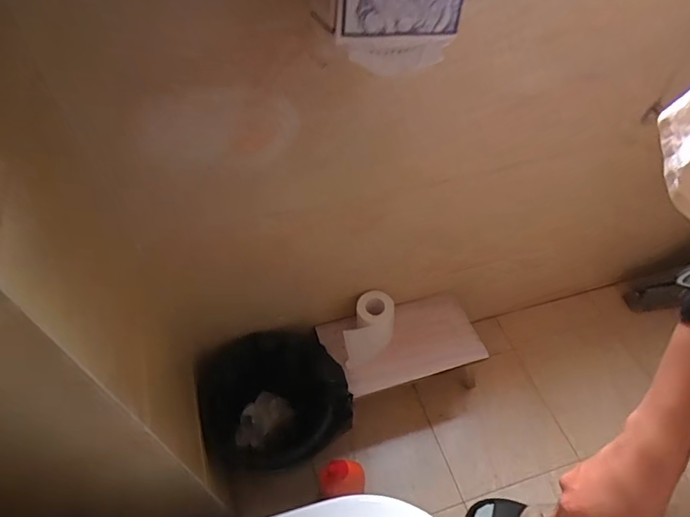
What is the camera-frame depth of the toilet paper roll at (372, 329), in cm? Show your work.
Opposite edges: (384, 292), (350, 368)
Real span across the line of sight ≈ 18.0 cm
Span in pixels = √((384 − 350)² + (368 − 292)²) = 83 px
Focal length ≈ 460 px
Distance from the camera = focal length × real span ÷ span in pixels = 460 × 18.0 ÷ 83 = 99.8 cm
